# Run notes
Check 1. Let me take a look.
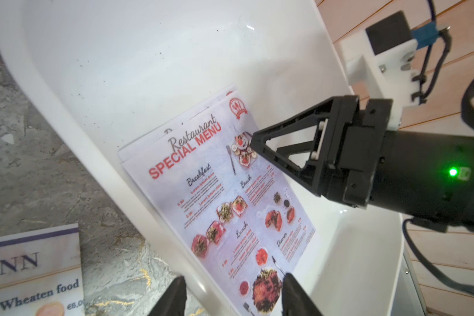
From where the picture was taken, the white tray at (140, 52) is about 15.9 centimeters away.
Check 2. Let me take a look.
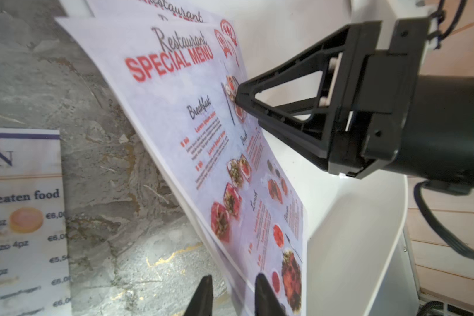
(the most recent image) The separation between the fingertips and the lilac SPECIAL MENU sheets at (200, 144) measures 6.7 centimeters.
